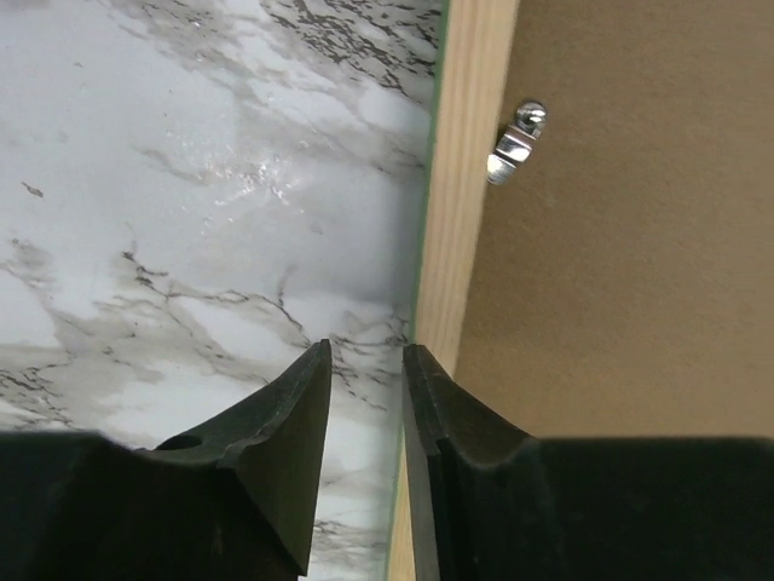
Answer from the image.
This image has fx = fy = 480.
What is the longest dimension of the small metal clip?
1) 24 mm
2) 36 mm
Answer: 1) 24 mm
I'd like the distance from the camera to the small metal clip.
1) 91 mm
2) 132 mm
Answer: 2) 132 mm
